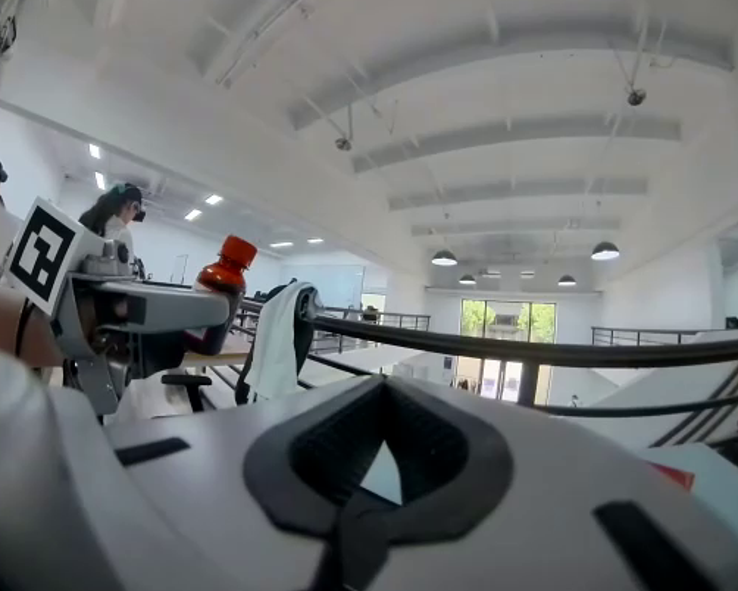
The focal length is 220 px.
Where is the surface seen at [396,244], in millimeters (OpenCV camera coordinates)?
(679, -1284, 5473)

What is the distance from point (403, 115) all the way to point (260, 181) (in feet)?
7.340

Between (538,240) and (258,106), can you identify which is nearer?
(258,106)

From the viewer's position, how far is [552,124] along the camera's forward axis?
1.978m

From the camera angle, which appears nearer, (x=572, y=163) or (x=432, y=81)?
(x=432, y=81)

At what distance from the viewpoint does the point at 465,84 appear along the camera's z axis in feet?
6.058

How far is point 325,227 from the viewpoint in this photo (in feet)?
12.084

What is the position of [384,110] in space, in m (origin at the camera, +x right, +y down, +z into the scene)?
(0.159, -2.604, 2.518)

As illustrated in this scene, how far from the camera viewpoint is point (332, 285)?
6132 millimetres

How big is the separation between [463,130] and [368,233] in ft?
8.888

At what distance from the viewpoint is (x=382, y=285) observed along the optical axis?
5910mm

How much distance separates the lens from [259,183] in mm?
2674

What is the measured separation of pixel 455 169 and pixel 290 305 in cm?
410.6

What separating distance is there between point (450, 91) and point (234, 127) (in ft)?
9.361

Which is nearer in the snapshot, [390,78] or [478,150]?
[390,78]

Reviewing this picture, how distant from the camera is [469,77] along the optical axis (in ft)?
5.649

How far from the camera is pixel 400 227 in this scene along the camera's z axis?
5.553 metres
